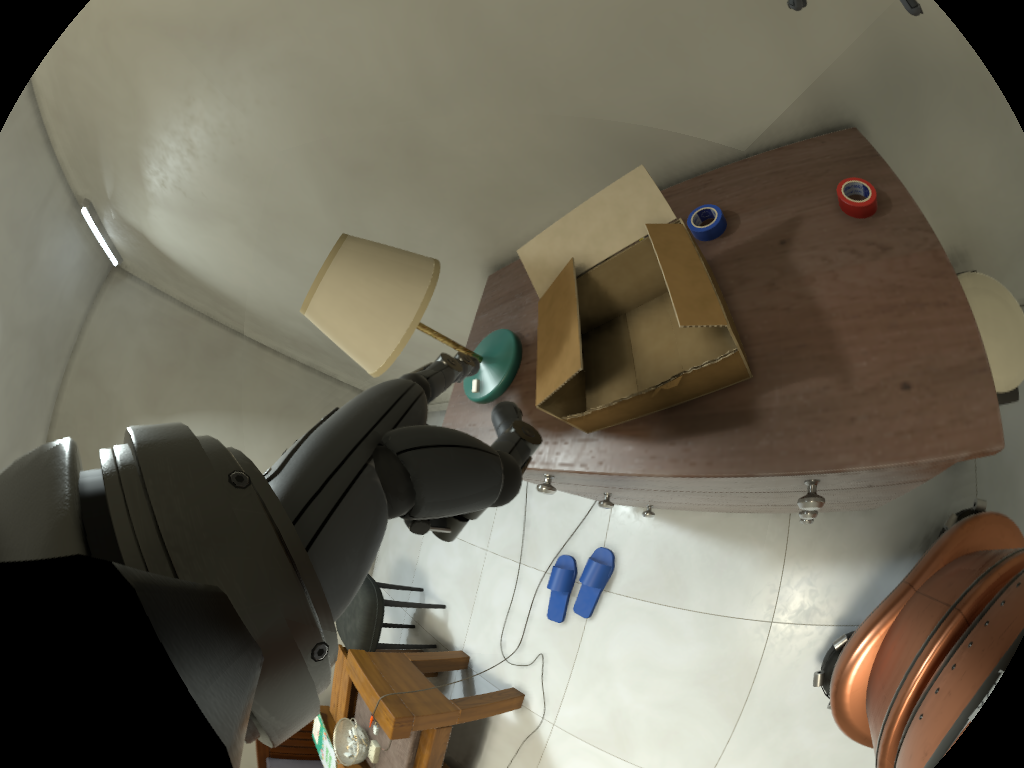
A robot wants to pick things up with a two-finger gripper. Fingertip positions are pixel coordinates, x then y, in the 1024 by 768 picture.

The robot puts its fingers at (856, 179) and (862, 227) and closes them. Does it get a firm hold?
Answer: Yes

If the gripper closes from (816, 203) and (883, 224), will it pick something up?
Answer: No

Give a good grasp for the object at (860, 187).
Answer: [[830, 200], [884, 203]]

